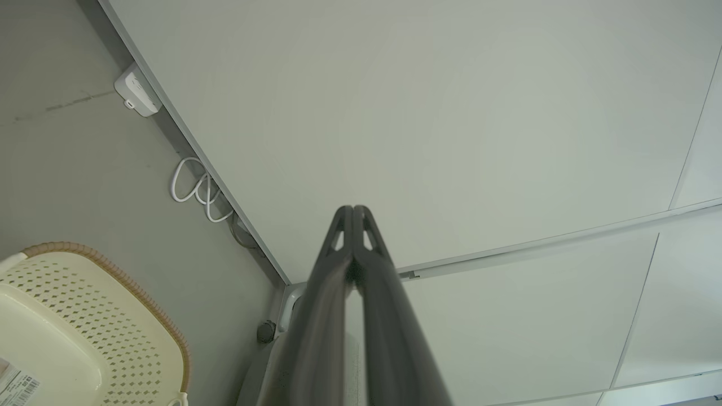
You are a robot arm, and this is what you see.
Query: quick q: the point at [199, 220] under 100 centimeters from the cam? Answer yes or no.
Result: Yes
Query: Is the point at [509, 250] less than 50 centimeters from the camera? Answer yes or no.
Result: No
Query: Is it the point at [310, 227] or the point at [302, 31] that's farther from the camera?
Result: The point at [310, 227]
